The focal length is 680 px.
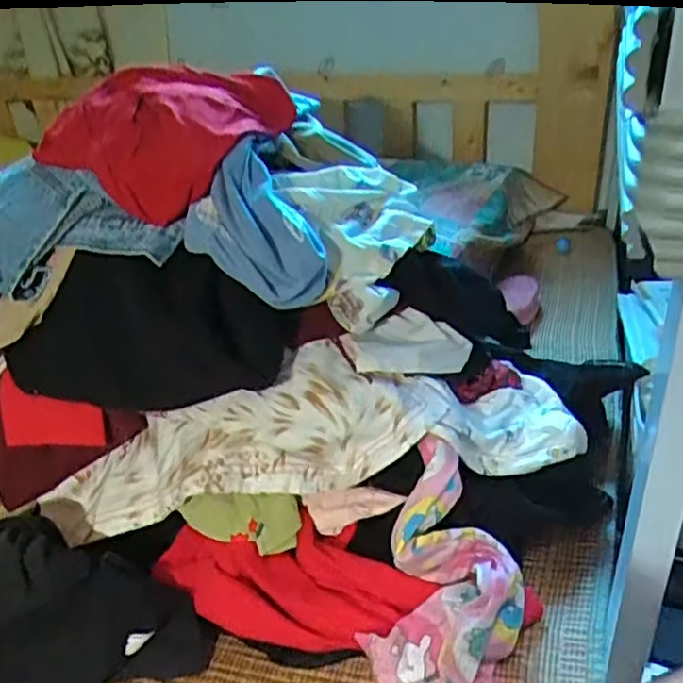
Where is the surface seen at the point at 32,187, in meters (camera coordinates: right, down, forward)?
(-0.298, -0.149, 0.653)

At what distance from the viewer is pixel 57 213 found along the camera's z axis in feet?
1.992

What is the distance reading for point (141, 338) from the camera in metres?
0.562

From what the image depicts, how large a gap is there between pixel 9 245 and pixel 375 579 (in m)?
0.448

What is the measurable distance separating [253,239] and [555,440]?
33.1cm

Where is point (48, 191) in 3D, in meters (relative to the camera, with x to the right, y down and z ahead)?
(-0.275, -0.141, 0.636)

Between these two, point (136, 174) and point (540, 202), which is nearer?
point (136, 174)

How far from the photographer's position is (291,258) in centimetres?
55.7

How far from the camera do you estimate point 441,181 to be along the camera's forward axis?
107.3 centimetres

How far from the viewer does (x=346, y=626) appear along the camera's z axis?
0.543 meters

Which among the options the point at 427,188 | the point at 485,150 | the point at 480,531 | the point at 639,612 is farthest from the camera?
the point at 485,150

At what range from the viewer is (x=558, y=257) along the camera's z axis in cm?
110.1

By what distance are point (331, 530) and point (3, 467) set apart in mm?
324

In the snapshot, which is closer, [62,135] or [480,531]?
[480,531]

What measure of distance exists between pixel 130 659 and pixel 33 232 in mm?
380

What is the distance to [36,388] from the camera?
0.624 meters

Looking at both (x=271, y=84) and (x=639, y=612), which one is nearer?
(x=639, y=612)

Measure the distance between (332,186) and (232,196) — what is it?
0.112 meters

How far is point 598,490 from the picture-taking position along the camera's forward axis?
64.2 centimetres

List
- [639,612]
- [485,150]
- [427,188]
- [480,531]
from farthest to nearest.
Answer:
1. [485,150]
2. [427,188]
3. [480,531]
4. [639,612]

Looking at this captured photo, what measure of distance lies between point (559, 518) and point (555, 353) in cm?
35.8

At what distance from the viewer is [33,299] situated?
613mm

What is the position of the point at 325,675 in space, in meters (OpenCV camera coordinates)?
(-0.013, 0.274, 0.553)
